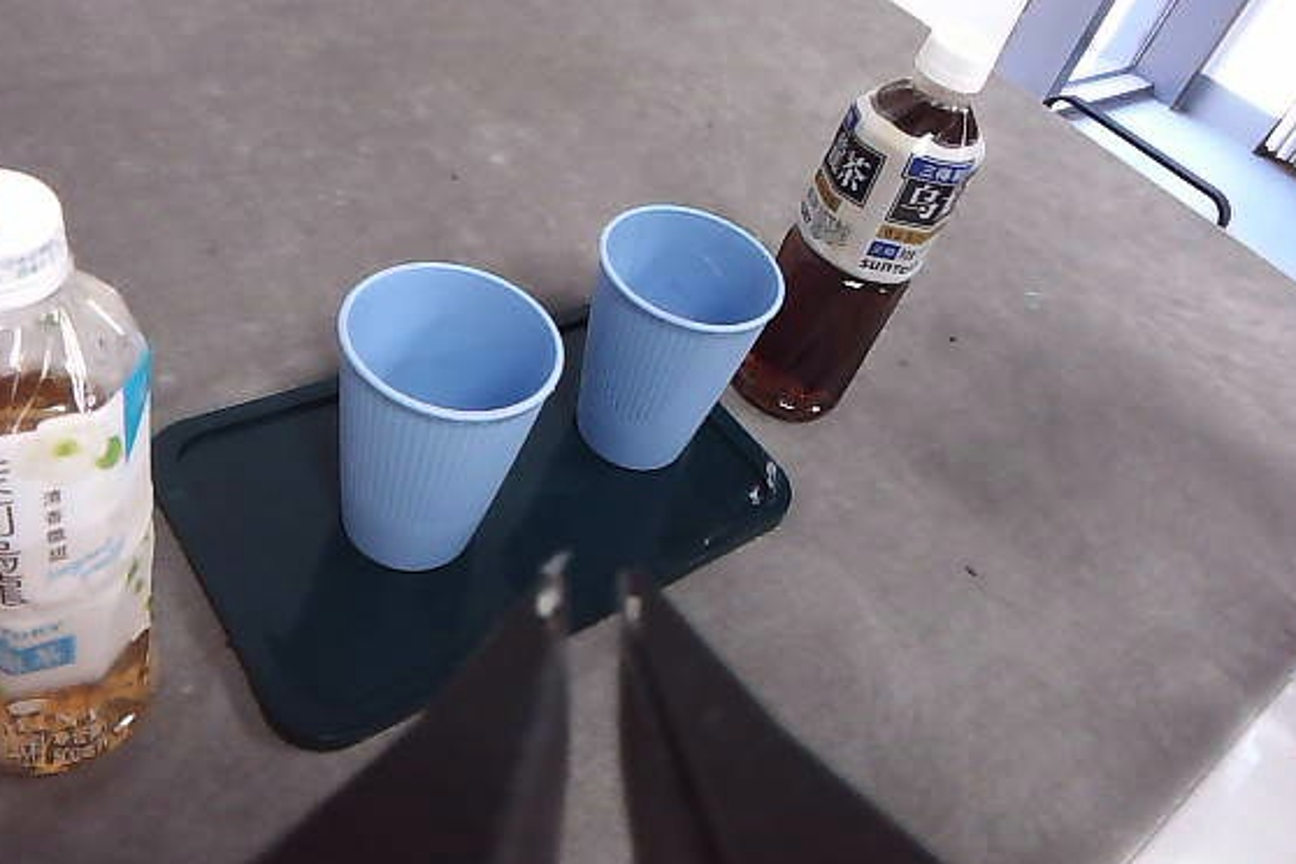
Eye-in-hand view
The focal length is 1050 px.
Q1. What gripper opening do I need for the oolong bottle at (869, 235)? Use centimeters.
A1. 6

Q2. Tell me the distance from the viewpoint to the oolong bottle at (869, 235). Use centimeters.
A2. 47

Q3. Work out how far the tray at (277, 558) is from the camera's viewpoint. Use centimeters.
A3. 42

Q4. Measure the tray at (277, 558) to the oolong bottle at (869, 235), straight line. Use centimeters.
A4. 29

